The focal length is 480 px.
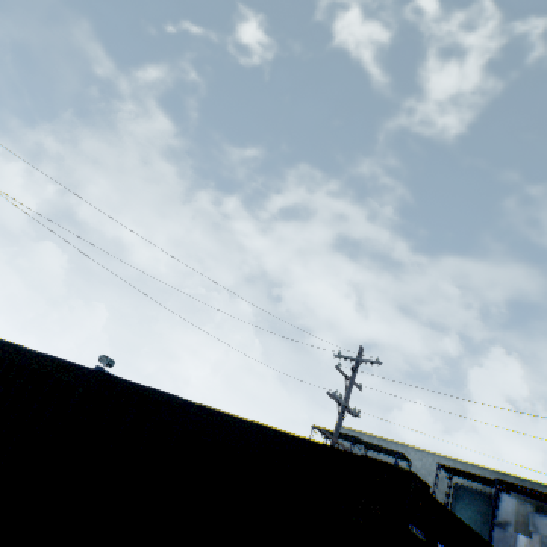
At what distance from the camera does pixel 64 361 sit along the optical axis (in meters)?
5.04

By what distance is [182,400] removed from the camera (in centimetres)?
378

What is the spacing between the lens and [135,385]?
13.7ft

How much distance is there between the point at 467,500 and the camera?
30.8 metres

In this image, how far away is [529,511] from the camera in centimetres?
2626

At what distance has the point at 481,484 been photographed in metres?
30.6

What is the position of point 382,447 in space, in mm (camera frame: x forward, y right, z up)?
(32286, 6462, -10185)

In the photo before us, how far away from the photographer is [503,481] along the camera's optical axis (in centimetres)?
2770

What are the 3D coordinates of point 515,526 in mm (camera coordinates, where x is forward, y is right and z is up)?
(26426, 11462, -11711)

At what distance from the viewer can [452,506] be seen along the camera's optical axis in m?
31.0

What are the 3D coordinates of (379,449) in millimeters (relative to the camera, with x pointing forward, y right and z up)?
(33021, 6418, -10510)

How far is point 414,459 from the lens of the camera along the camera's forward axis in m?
33.3
